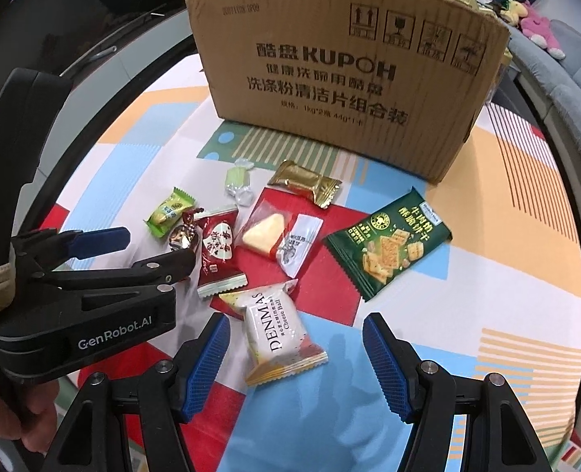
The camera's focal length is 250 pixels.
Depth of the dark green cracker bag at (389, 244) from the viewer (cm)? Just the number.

16.4

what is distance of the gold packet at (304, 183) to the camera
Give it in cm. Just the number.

19.2

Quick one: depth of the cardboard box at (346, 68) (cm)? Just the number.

14.0

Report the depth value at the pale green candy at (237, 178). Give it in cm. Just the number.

20.2

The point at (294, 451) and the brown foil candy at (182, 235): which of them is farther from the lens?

brown foil candy at (182, 235)

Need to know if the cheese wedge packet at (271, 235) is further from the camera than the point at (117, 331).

yep

